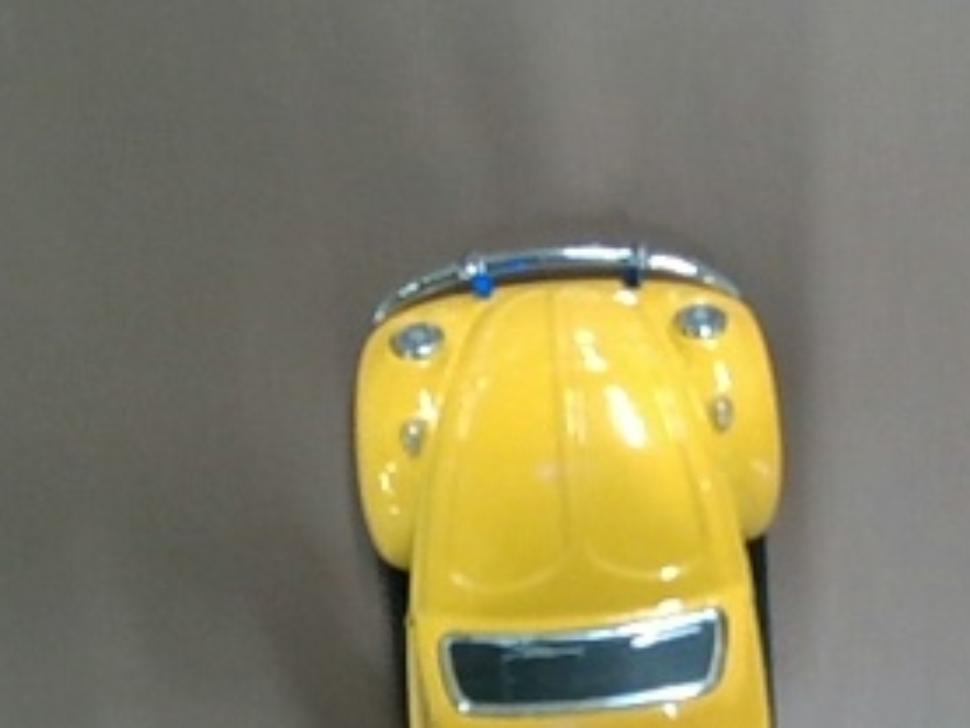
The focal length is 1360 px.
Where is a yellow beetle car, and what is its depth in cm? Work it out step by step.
Location: (569, 442)
Opposite edges: (410, 706), (763, 679)
Apparent size = sqrt((763 - 410)^2 + (706 - 679)^2) = 354 px
True size ≈ 3.6 cm
Depth = focal length * true size / apparent size = 1360 * 3.6 / 354 = 13.8 cm
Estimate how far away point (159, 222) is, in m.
0.149
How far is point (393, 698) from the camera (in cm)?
16.2
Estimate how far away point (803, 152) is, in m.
0.156
